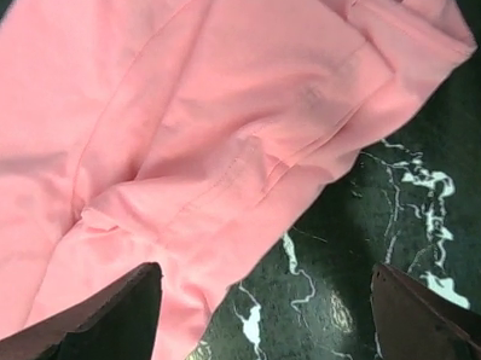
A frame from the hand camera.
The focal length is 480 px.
> What is the distance between the camera and the cloth at (184, 73) in m? A rough figure will do. Answer in a sentence.
Seen from the camera, the cloth at (184, 73) lies at a depth of 0.26 m.
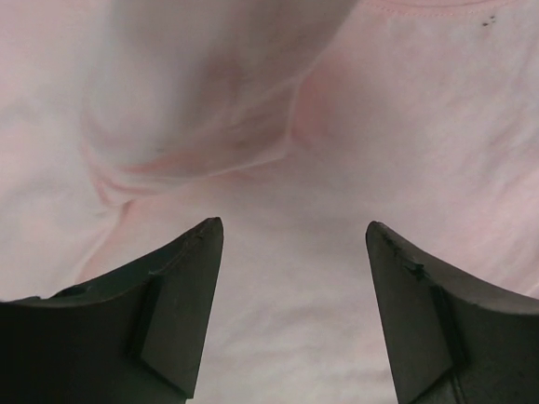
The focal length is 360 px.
> What is the distance between the camera and the cloth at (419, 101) in m? A rough figure will do. Answer in a sentence.
Seen from the camera, the cloth lies at a depth of 0.16 m.
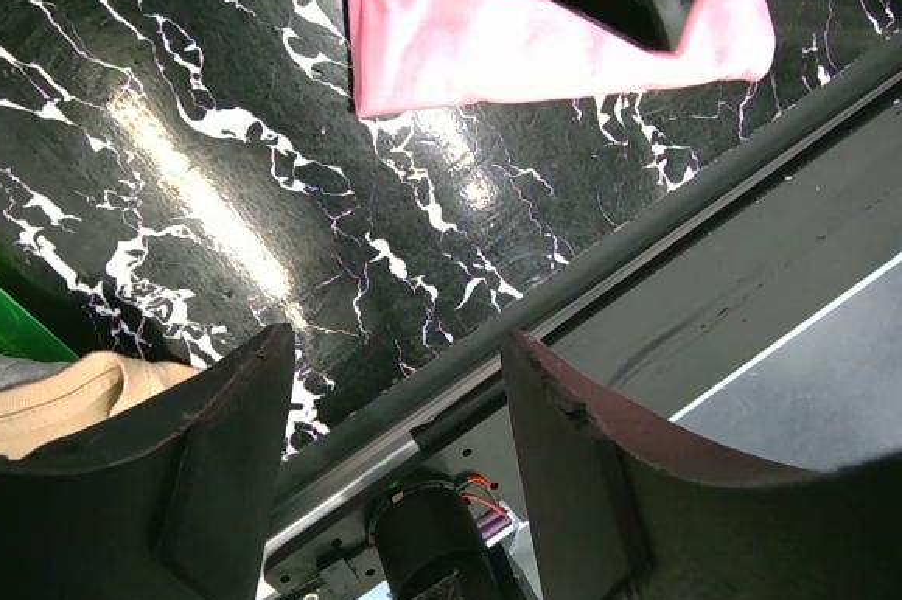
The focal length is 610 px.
> What is the distance between the camera and the cloth at (440, 38) in m? A rough figure will do. Answer in a sentence.
Seen from the camera, the cloth at (440, 38) lies at a depth of 0.27 m.
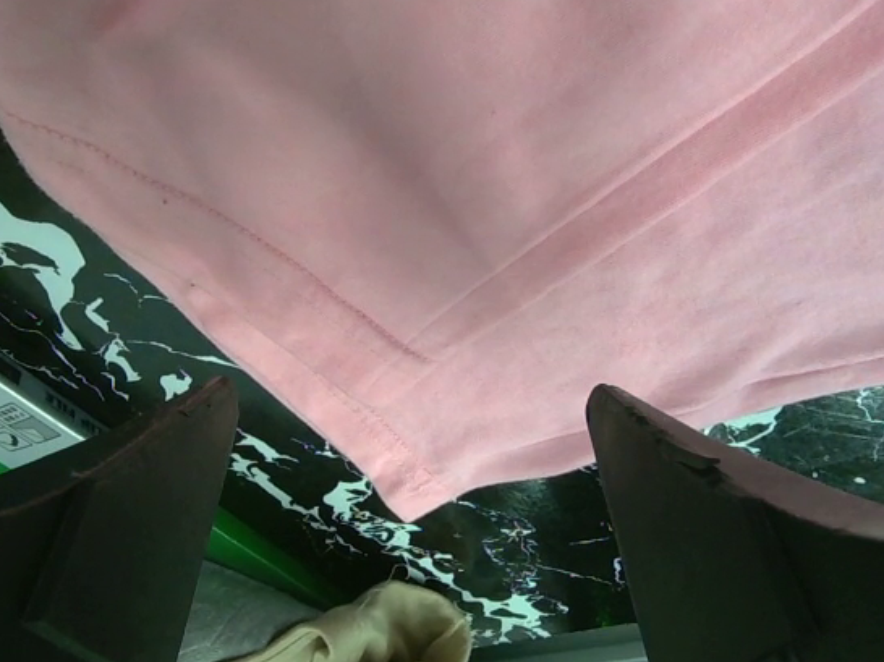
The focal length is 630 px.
> What is the distance between the camera and the cloth at (397, 645) in m? A rough figure will do. Answer in a sentence.
Seen from the camera, the cloth at (397, 645) lies at a depth of 0.28 m.
